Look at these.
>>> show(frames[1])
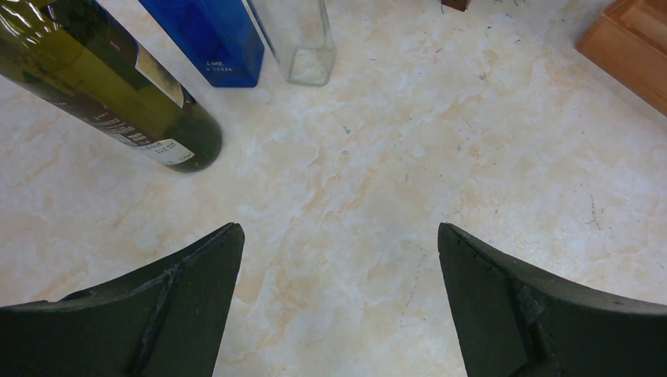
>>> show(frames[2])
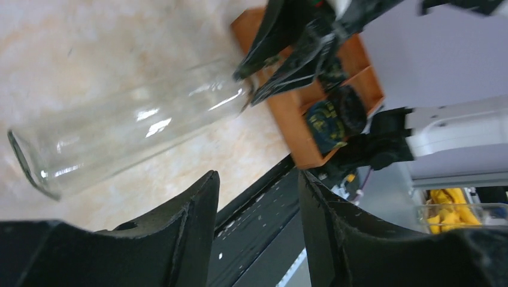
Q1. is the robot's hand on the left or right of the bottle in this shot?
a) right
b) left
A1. a

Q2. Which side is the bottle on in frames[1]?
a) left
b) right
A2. a

